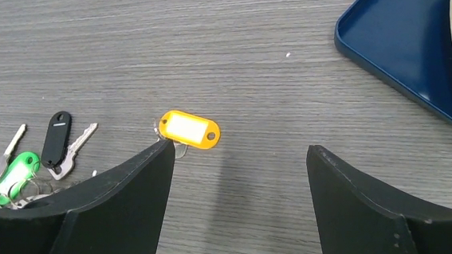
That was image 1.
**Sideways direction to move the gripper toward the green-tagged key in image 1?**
Left.

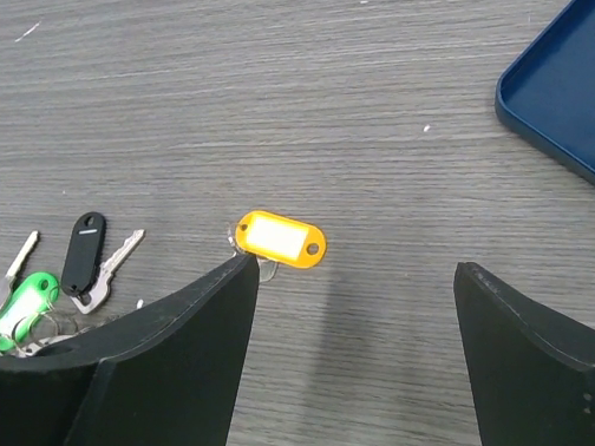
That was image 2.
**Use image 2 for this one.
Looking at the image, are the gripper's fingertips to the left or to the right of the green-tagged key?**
Right.

